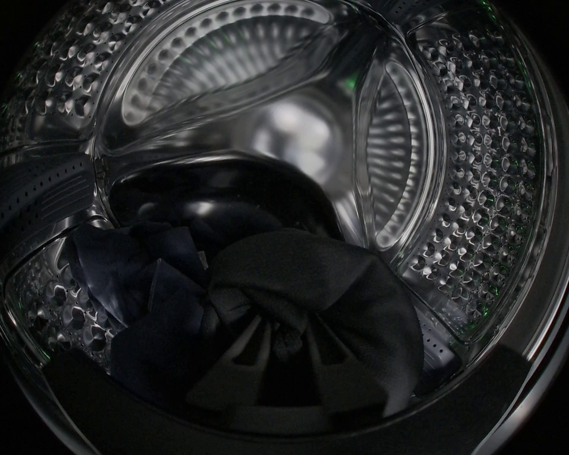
dist pixel x=157, y=212 to pixel x=157, y=203 in cm?
1.1 cm
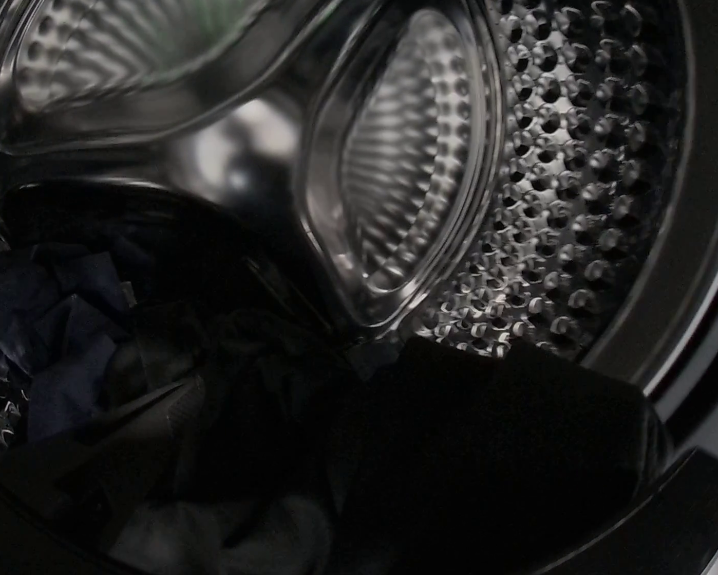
dist pixel x=267, y=73 to pixel x=543, y=253?
(1) 14.6 cm
(2) 8.3 cm
(3) 4.7 cm
(4) 25.6 cm
4
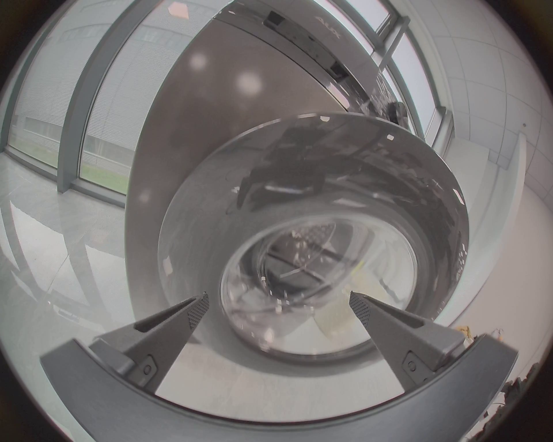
dist pixel x=292, y=92 to pixel x=234, y=102?
(1) 6.7 cm
(2) 14.1 cm
1
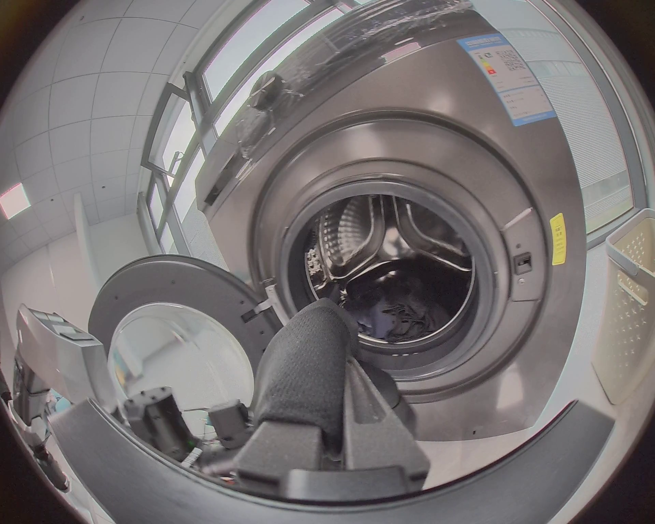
dist pixel x=248, y=129 to pixel x=196, y=275?
(1) 117.4 cm
(2) 25.5 cm
(3) 54.7 cm
2
